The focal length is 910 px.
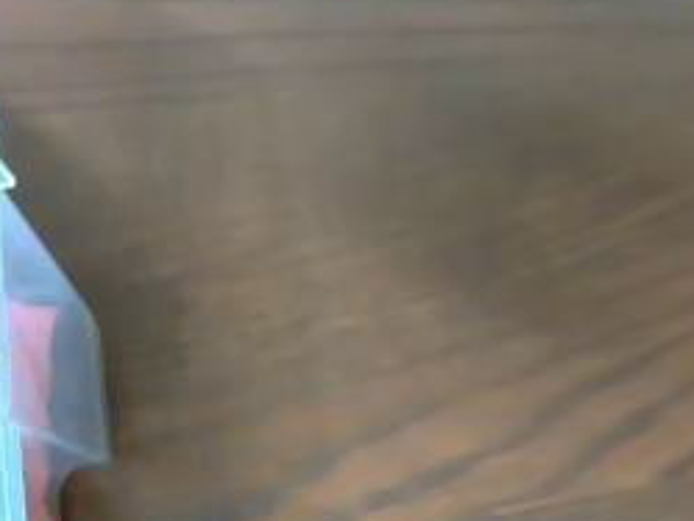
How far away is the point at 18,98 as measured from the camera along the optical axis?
409mm

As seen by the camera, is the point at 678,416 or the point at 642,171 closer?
the point at 678,416

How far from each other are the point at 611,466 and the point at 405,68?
0.627 feet

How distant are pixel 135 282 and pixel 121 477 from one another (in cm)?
7.6

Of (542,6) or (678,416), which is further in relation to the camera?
(542,6)

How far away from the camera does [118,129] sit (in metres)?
0.400

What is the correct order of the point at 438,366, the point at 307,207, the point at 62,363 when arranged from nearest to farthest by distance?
the point at 62,363 < the point at 438,366 < the point at 307,207

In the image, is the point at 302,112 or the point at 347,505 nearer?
the point at 347,505

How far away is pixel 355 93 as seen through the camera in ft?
1.308

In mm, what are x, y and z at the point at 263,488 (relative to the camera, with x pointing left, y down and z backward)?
(29, 84, -340)

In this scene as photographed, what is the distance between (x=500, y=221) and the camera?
371 millimetres

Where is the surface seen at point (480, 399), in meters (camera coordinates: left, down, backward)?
(-0.052, 0.054, -0.343)

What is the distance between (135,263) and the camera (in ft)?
1.240

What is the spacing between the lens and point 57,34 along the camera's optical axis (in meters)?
0.419

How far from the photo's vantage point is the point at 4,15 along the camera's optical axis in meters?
0.425

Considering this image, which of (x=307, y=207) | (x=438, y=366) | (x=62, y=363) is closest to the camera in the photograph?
(x=62, y=363)

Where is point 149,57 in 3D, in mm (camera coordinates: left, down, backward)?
(79, -84, -412)

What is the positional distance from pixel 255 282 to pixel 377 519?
0.344ft

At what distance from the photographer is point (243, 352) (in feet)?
1.181

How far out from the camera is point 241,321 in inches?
14.37

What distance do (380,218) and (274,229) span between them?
42 mm

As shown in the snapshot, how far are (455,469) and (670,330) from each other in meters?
0.103

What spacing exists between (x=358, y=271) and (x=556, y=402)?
9.4 cm
